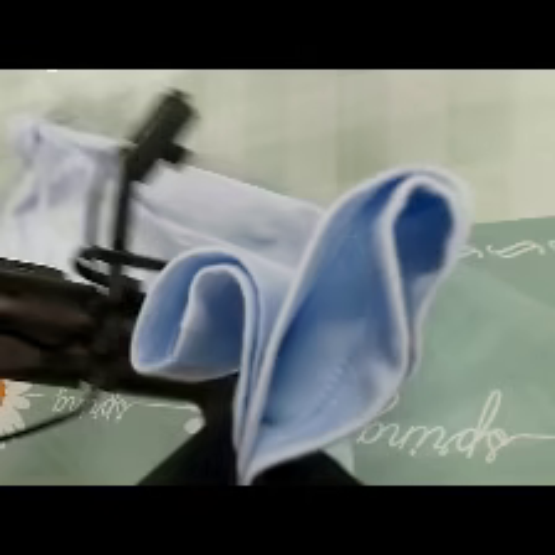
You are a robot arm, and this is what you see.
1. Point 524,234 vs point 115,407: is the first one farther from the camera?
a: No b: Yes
a
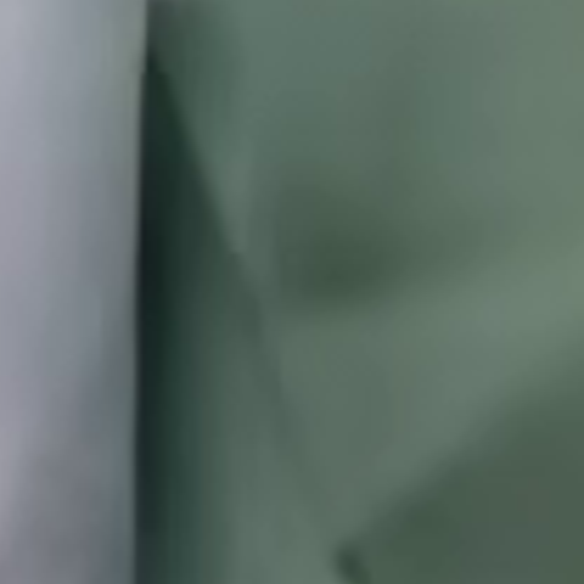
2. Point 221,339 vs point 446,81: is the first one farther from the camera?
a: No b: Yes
b
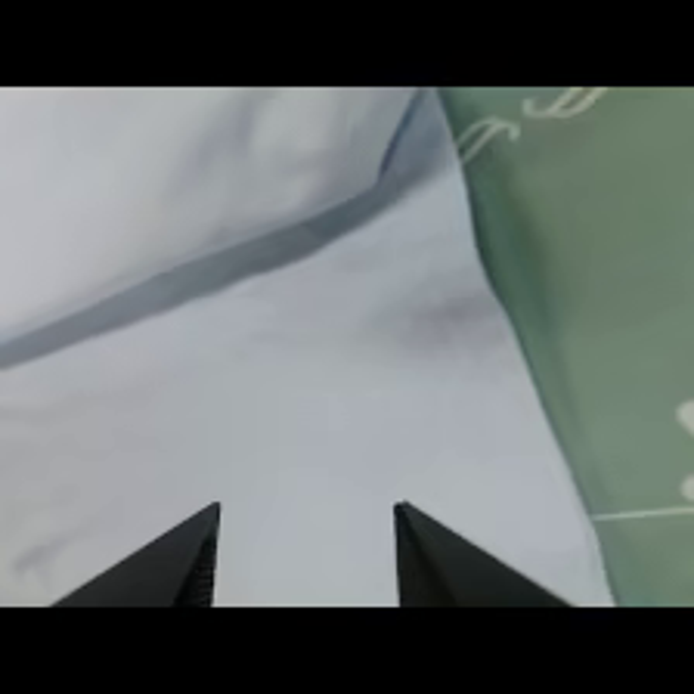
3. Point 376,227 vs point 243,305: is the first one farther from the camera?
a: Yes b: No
b
